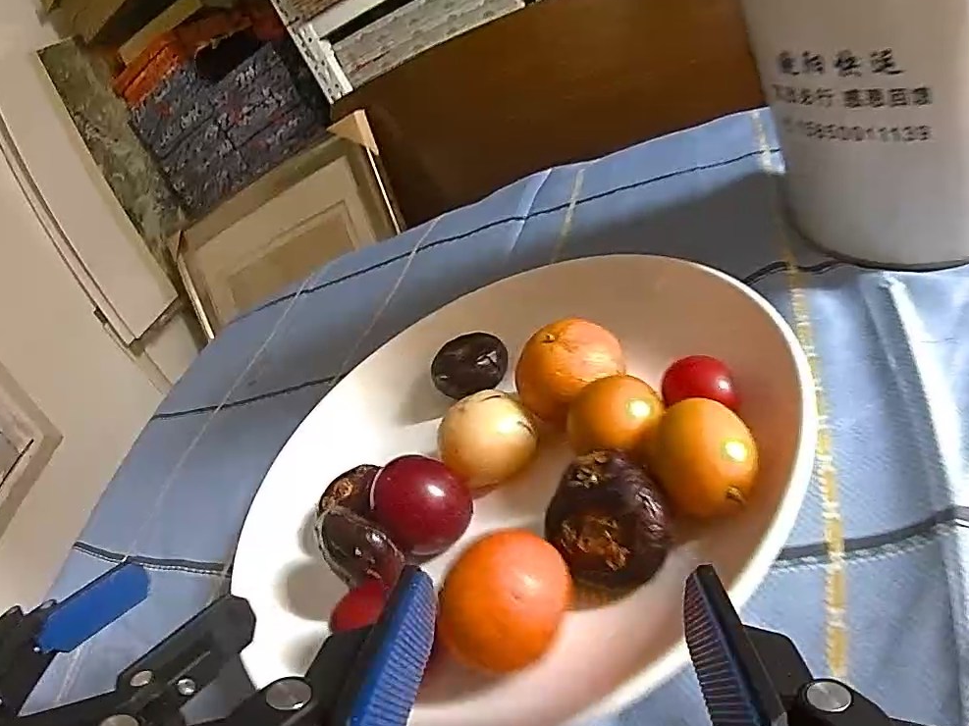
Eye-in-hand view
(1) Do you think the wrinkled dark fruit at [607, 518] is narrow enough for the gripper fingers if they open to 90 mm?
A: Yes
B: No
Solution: A
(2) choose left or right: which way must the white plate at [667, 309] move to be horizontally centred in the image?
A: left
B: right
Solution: A
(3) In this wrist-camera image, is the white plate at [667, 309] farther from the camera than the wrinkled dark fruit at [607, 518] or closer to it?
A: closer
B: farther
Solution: B
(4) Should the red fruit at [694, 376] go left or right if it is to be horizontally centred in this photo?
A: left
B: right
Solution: A
